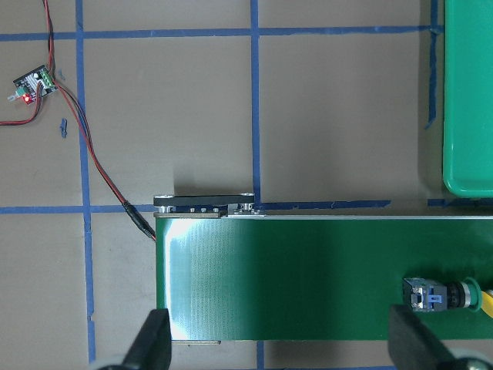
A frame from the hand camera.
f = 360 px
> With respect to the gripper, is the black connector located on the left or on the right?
Left.
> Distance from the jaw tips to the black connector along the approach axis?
About 33.3 cm.
